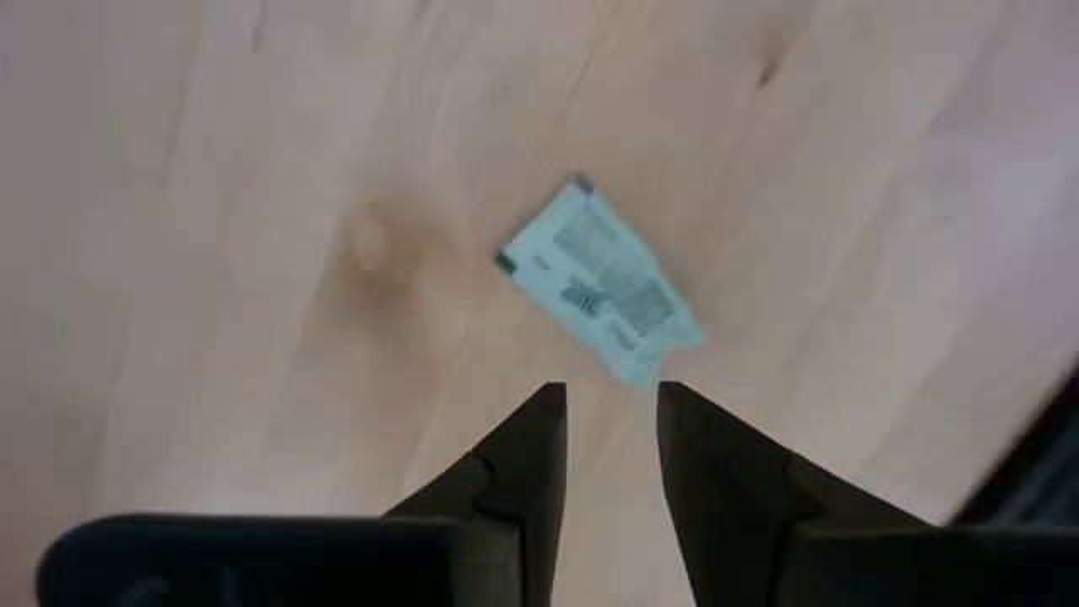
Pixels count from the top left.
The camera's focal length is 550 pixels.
Would you mind estimating how wide the lone sweetener packet at x=601, y=282 is?
approx. 3.4 centimetres
The lone sweetener packet at x=601, y=282, length end to end?
approx. 5.9 centimetres
